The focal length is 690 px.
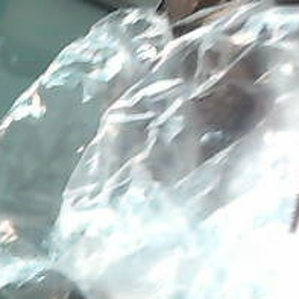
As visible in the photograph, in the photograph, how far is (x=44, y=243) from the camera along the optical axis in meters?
0.285

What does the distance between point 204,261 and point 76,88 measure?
0.080 metres

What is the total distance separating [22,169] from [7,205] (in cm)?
1.9

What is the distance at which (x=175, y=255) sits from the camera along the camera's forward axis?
24.9 centimetres

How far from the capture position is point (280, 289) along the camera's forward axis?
0.125m

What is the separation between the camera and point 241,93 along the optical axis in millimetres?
260

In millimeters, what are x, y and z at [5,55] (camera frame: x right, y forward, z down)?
(-618, 2927, -404)

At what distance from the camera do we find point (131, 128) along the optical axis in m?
0.261

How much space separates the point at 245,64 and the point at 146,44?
1.55 inches

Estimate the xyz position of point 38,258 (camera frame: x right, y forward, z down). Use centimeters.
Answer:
(-4.7, 29.1, 4.6)

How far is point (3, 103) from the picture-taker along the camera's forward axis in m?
2.899

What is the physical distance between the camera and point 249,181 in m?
0.265

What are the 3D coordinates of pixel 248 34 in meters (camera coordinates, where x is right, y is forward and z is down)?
(0.035, 0.245, -0.041)

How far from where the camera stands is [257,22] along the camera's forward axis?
244mm

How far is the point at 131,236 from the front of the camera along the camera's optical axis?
0.829ft
